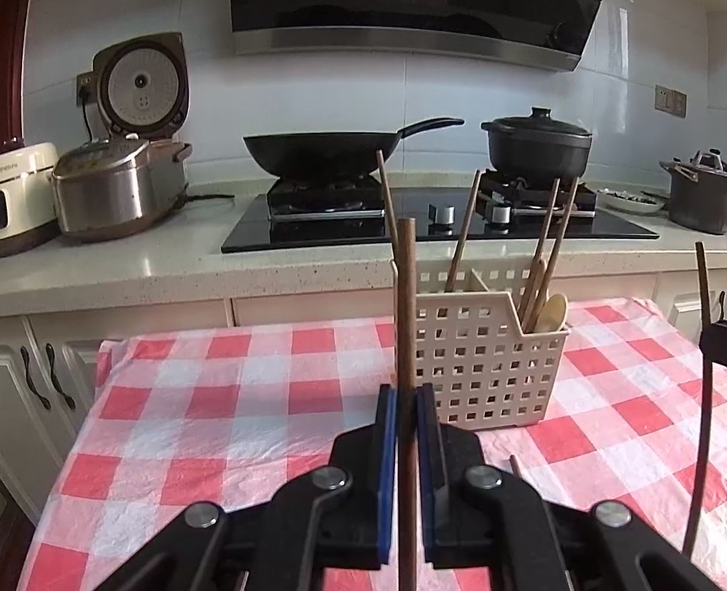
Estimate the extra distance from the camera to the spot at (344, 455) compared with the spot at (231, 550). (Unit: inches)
1.1 in
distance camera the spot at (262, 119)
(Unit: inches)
38.6 in
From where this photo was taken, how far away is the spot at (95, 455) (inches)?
12.9 in
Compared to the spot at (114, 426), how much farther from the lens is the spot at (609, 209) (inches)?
20.8 in
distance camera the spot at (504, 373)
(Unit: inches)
13.2 in
